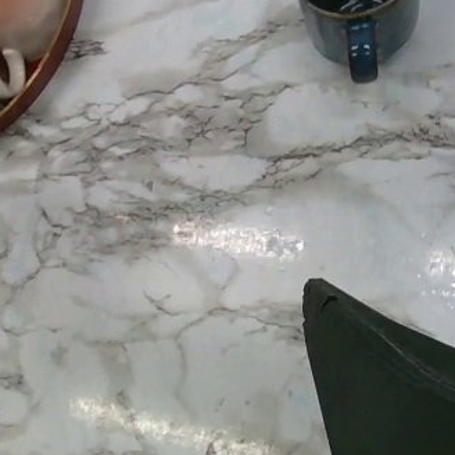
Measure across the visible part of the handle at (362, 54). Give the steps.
Actual size ≈ 3.1 cm
Edge pixels: (360, 21), (364, 82)
Size in the image = √((364 - 360)² + (82 - 21)²) = 61 px
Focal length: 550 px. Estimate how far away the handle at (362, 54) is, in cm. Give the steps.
Distance = focal length × actual size / size in the image = 550 × 3.1 / 61 = 28.0 cm
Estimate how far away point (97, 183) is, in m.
0.413
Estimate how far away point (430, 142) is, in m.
0.326
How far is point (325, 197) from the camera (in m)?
0.346
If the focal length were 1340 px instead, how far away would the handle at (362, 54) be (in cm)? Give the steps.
Distance = focal length × actual size / size in the image = 1340 × 3.1 / 61 = 68.1 cm
